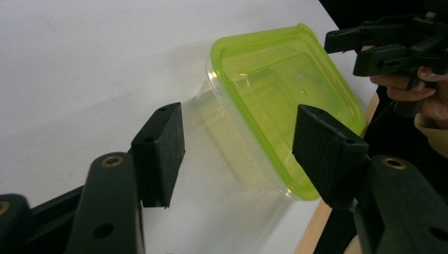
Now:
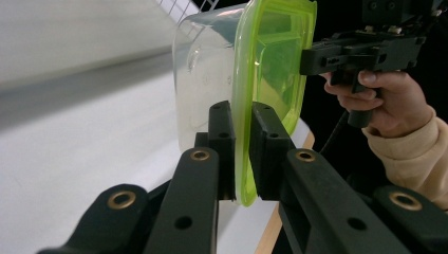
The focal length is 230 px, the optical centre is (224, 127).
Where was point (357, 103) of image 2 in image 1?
moved
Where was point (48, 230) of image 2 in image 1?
[83, 92]
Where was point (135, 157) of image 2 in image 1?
[192, 46]
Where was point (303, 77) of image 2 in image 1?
moved
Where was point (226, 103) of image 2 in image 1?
moved
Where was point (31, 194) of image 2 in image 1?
[65, 44]
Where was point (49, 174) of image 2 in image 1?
[88, 29]
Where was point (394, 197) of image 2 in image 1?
on the gripper
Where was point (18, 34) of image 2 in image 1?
out of view
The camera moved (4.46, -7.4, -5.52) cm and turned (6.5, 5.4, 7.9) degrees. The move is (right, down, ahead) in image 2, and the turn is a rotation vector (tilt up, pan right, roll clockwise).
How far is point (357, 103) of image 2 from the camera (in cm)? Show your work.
Same point in image 1: it moved, so can't triangulate
Depth by eye ≈ 27.3 cm
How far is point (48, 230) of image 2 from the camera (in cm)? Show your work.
Same point in image 1: (83, 92)
Lens distortion: small
Without the rotation = (83, 92) rotated by (-6.5, -5.4, -7.9) degrees = (50, 139)
Parallax in y = 139 - 230 = -91 px
Pixels from centre = 139 - 127 = 12 px
Depth = (focal length × move down - pixels from centre × move ahead) / parallax = (230 × (-7.4) - 12 × (-5.52)) / (-91) = (-1702 - (-66.24)) / (-91) = -1635.76 / (-91) = 18.0 cm
